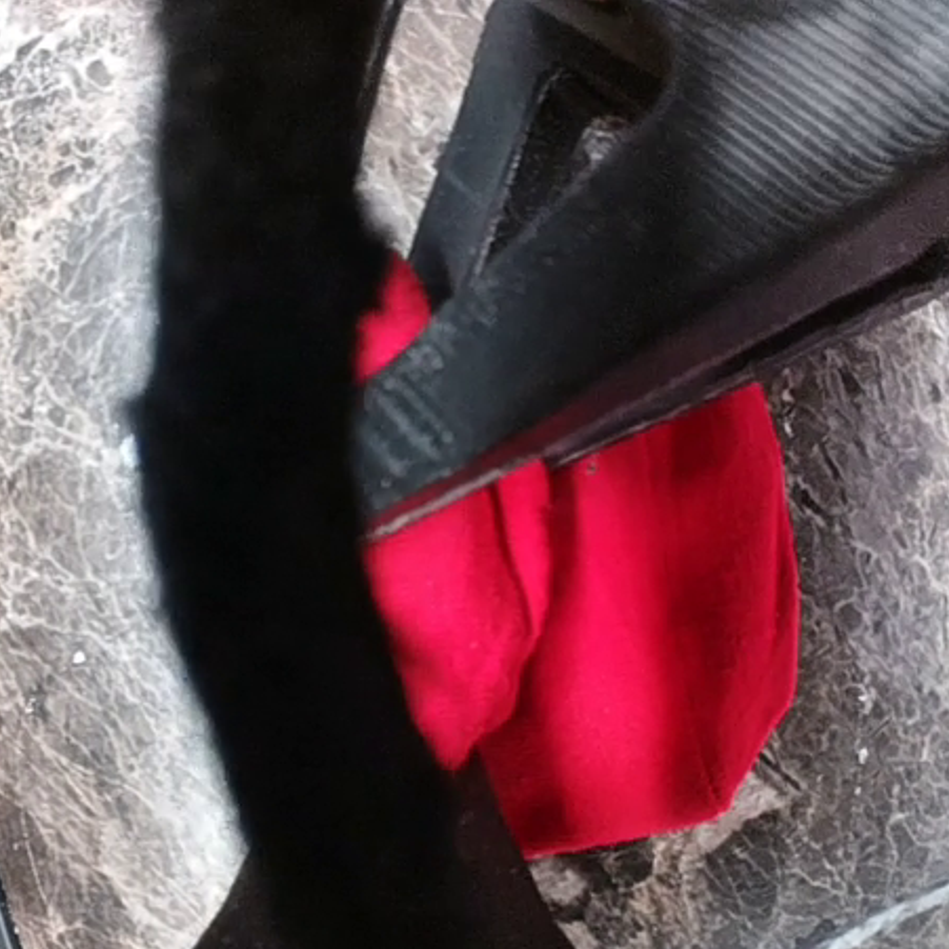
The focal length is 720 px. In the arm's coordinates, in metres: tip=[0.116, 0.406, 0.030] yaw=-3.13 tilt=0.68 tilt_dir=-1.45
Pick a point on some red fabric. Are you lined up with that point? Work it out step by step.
Red fabric: pixel (592, 615)
Spot straight below the gripper: (399, 721)
Error right in the image ≈ 0.026 m
Error up in the image ≈ 0.016 m
Image right, in the arm's axes = (cos(yaw), sin(yaw)) = (cos(-3.13), sin(-3.13)) = (-1.000, -0.012)
Image up, in the arm's axes = (-sin(yaw), cos(yaw)) = (0.012, -1.000)
Move = error right × image right + error up × image up = 0.026 × (-1.000, -0.012) + 0.016 × (0.012, -1.000) = (-0.026, -0.016) m
Target = tip + move = (0.116, 0.406) + (-0.026, -0.016) = (0.090, 0.390) m
Distance to move = √((-0.026)² + (-0.016)²) = 0.031 m
Lined up (within 0.02 m)? 0.031 ≥ 0.02, so no
